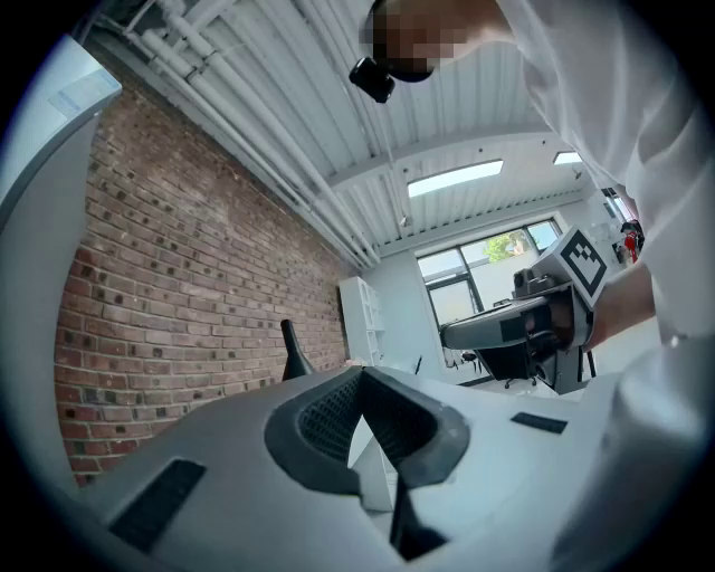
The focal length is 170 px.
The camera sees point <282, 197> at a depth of 1.47 metres.
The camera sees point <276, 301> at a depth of 1.11 metres.
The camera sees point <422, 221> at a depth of 2.80 metres.
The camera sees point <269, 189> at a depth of 1.30 metres.
